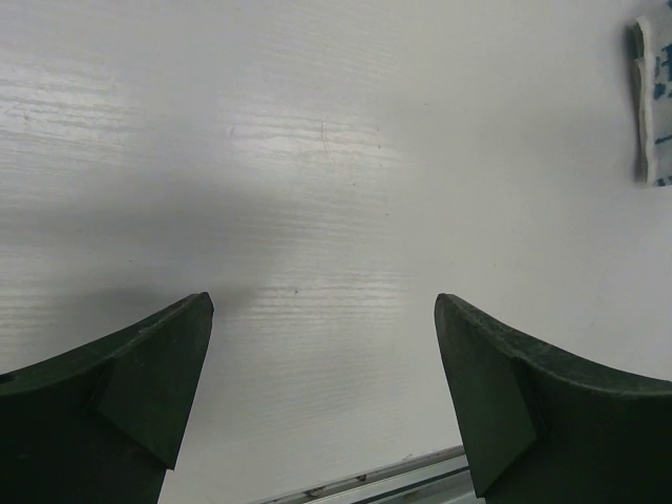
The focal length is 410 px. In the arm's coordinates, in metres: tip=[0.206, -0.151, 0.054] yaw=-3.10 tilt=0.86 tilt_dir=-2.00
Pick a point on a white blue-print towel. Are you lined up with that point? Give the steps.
White blue-print towel: at (652, 30)
Spot straight below the gripper: (277, 278)
Offset right in the picture ≈ 0.267 m
Offset up in the picture ≈ 0.147 m
Picture right, in the arm's axes = (cos(yaw), sin(yaw)) = (cos(-3.10), sin(-3.10)) = (-0.999, -0.042)
Picture up, in the arm's axes = (-sin(yaw), cos(yaw)) = (0.042, -0.999)
Move = offset right × picture right + offset up × picture up = 0.267 × (-0.999, -0.042) + 0.147 × (0.042, -0.999) = (-0.261, -0.158) m
New position = tip + move = (0.206, -0.151) + (-0.261, -0.158) = (-0.055, -0.309) m
Distance to move = √((-0.261)² + (-0.158)²) = 0.305 m
Lined up (within 0.02 m)? 0.305 ≥ 0.02, so no
